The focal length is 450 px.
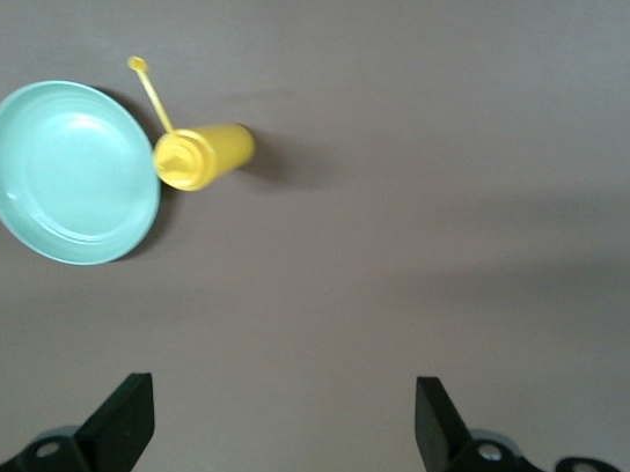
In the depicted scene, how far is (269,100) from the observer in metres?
0.459

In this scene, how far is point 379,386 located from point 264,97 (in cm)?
35.6

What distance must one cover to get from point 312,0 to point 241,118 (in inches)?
5.34

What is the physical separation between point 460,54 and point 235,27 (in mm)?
224

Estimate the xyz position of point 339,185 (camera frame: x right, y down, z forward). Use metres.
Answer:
(0.027, -0.054, 0.475)

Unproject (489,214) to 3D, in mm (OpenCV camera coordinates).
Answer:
(183, -23, 468)

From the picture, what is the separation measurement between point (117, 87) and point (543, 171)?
17.86 inches

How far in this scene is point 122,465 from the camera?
12.9 centimetres

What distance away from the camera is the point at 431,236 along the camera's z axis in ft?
1.578

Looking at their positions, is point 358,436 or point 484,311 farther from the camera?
point 358,436

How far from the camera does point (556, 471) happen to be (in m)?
0.099

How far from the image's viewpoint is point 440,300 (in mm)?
499

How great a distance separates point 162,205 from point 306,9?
0.258 metres

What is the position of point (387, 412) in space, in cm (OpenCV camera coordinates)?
(8.7, 21.3, 54.5)

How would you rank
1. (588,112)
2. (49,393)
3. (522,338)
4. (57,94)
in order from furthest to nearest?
(49,393) → (522,338) → (57,94) → (588,112)

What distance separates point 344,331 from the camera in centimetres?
52.1

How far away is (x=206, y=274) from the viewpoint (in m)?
0.520

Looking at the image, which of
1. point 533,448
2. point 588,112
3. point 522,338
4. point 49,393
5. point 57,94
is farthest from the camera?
point 49,393

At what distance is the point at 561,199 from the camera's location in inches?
17.99

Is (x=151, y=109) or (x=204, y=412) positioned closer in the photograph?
(x=151, y=109)

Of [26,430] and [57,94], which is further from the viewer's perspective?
[26,430]

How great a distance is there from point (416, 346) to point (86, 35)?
0.494 metres

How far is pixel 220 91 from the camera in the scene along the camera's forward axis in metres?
0.462
